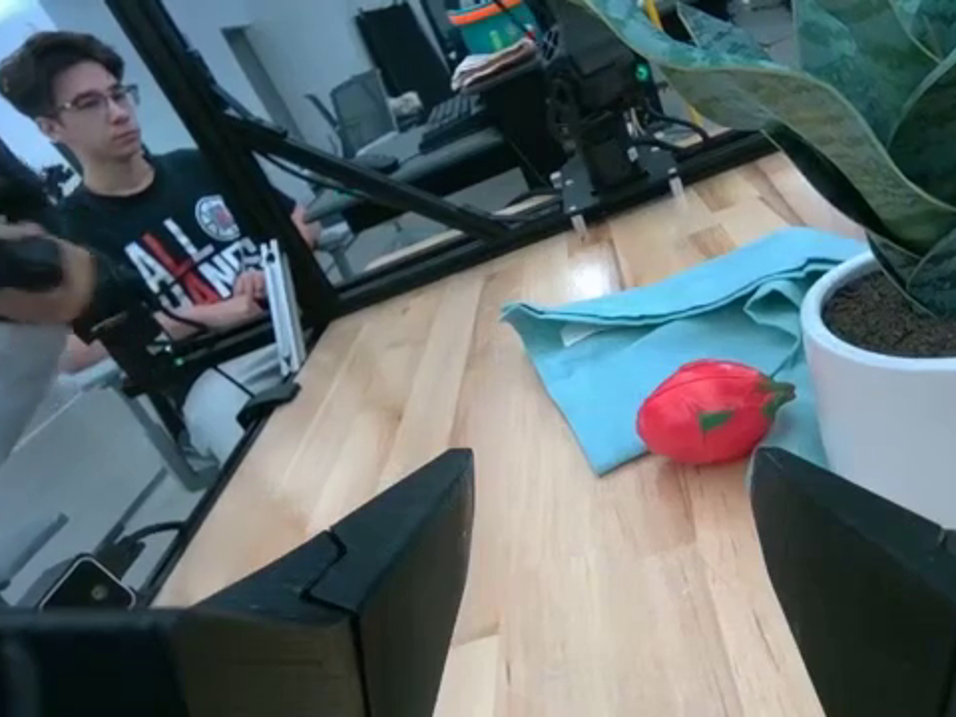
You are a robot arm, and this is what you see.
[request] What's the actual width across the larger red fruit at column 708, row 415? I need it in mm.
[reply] 62
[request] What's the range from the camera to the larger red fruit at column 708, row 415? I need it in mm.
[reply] 294
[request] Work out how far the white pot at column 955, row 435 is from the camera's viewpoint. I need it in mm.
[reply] 214
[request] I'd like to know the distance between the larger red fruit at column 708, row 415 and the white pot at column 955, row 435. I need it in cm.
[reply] 10.3
